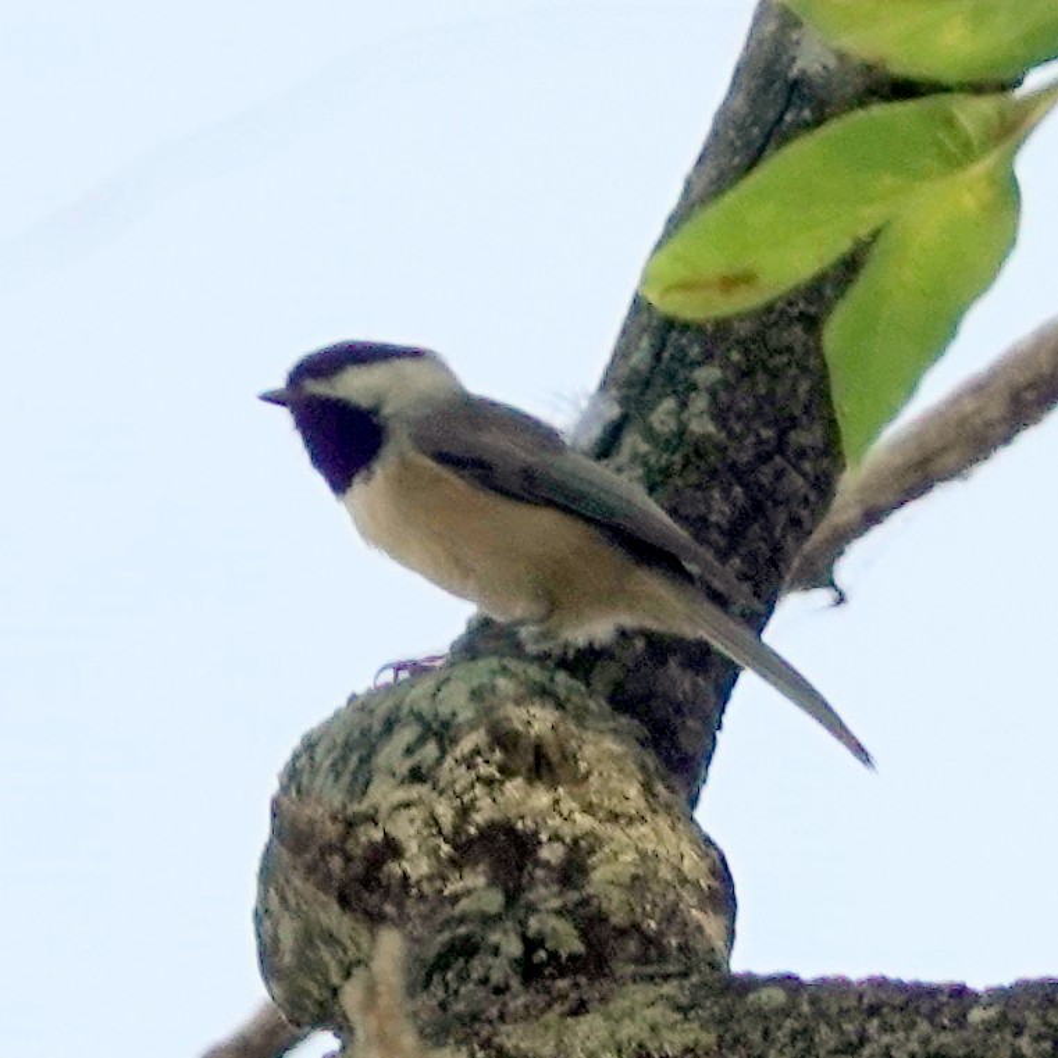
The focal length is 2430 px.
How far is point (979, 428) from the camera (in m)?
0.56
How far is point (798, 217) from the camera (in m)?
0.25
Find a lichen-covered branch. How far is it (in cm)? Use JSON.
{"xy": [483, 852], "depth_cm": 38.6}
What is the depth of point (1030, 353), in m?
0.56
